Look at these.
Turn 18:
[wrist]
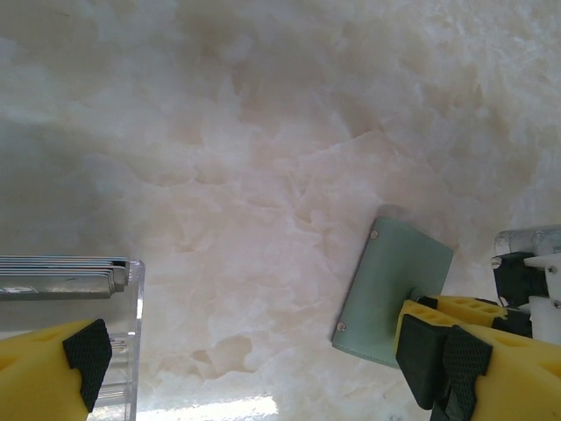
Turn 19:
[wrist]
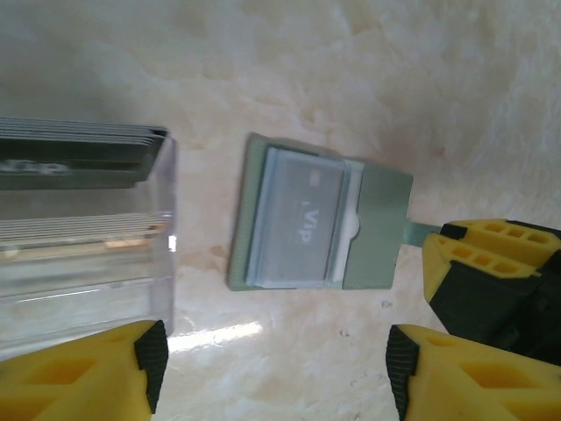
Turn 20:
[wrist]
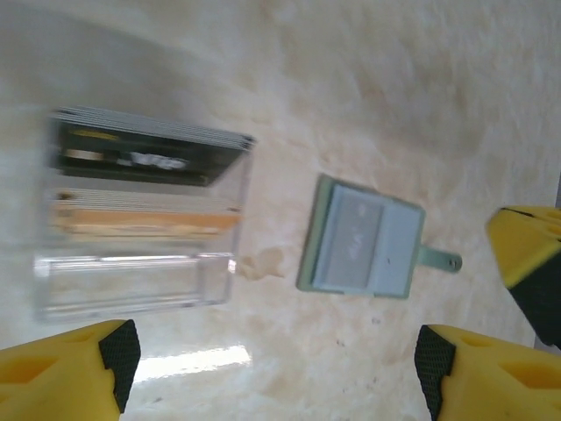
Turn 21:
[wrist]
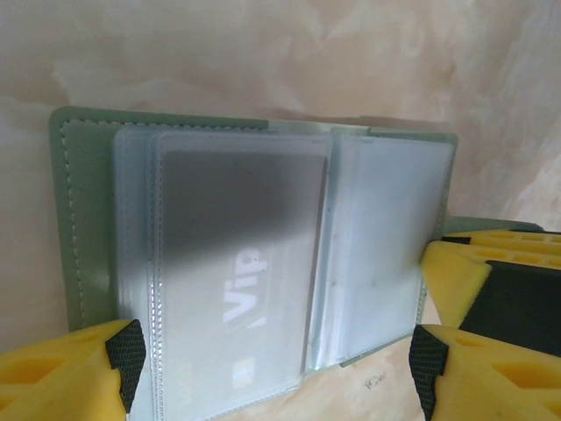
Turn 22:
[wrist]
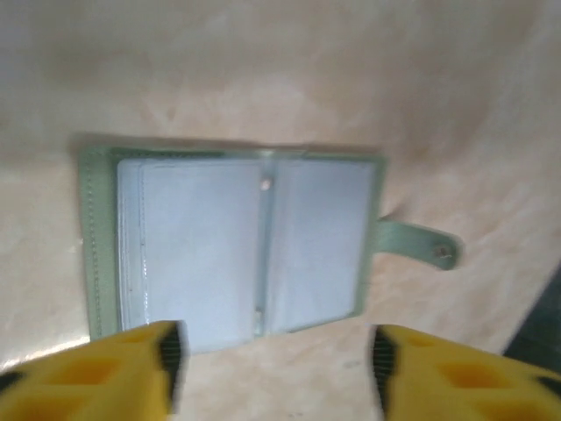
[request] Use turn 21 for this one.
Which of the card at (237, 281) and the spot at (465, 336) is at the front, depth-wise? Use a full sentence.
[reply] Measured from the camera, the closer of the card at (237, 281) and the spot at (465, 336) is the spot at (465, 336).
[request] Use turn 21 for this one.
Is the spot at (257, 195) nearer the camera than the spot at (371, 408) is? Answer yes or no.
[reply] Yes.
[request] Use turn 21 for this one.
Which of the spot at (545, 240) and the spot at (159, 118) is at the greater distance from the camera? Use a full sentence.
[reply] When the spot at (545, 240) and the spot at (159, 118) are compared by camera distance, the farther is the spot at (545, 240).
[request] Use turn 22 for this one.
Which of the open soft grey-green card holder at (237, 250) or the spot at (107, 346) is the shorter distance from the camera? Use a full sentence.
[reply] Looking at the open soft grey-green card holder at (237, 250) and the spot at (107, 346), the camera sits closer to the spot at (107, 346).
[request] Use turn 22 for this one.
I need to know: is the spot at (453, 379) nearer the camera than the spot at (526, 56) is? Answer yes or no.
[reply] Yes.
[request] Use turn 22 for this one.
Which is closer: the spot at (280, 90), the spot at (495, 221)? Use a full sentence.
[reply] Of the spot at (280, 90) and the spot at (495, 221), the shallower in depth is the spot at (280, 90).
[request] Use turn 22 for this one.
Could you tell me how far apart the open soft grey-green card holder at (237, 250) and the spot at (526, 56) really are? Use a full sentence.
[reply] The open soft grey-green card holder at (237, 250) and the spot at (526, 56) sit about 0.253 metres from each other.
